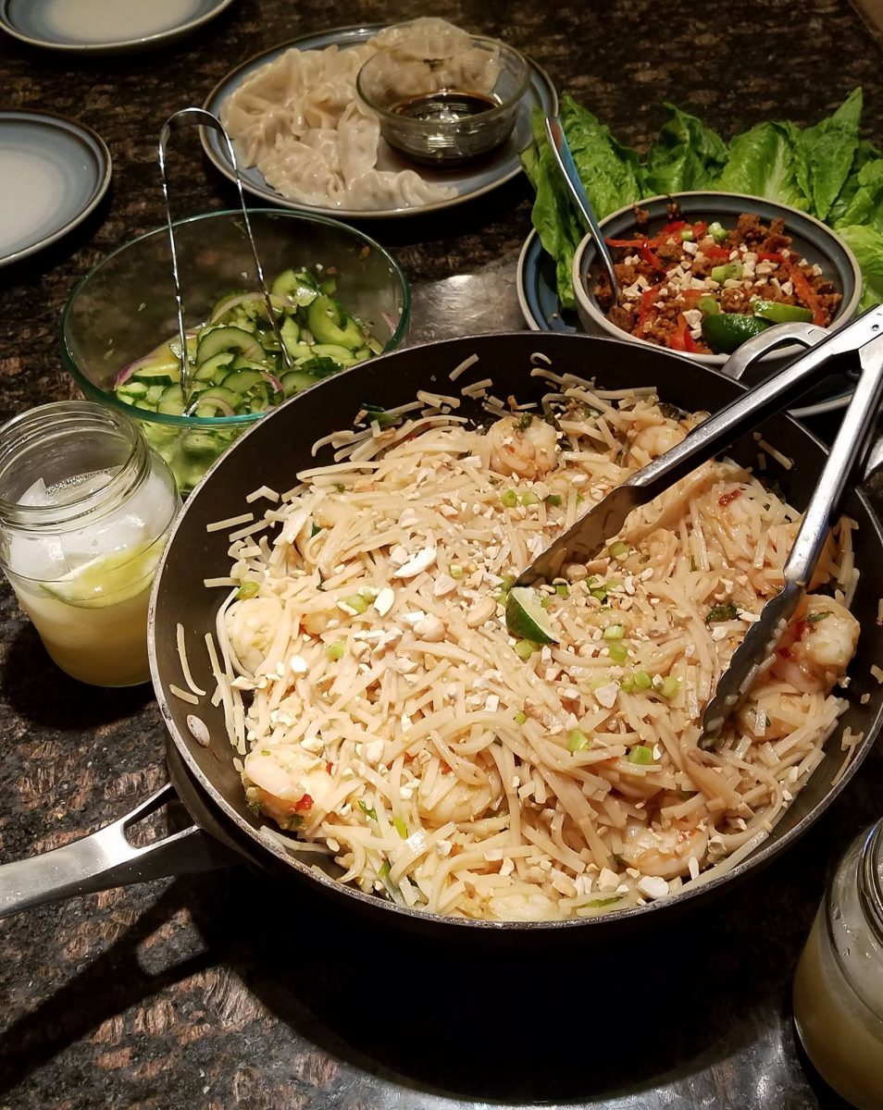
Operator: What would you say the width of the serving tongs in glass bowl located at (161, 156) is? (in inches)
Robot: I'd estimate 1.9 in.
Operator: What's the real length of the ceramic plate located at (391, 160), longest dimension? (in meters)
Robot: Maybe 0.243 m.
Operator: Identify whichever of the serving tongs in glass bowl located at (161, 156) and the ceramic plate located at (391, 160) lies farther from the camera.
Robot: That would be the ceramic plate.
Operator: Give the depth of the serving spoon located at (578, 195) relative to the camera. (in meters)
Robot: Depth: 0.812 m.
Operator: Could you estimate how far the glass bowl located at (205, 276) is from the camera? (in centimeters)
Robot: 83.4 cm or so.
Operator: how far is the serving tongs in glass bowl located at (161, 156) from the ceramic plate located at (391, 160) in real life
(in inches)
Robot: I'd say 10.4 in.
